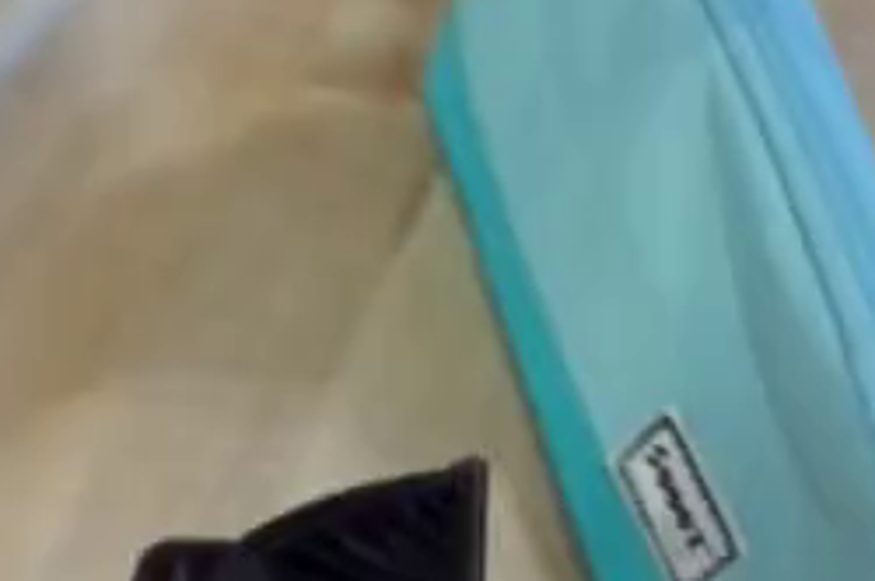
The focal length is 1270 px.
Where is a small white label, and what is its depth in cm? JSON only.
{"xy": [659, 467], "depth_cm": 24.6}
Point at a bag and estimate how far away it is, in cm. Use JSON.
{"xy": [659, 148], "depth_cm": 24.8}
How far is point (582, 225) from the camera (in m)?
0.27
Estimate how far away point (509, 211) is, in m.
0.30
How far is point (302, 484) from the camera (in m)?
0.29
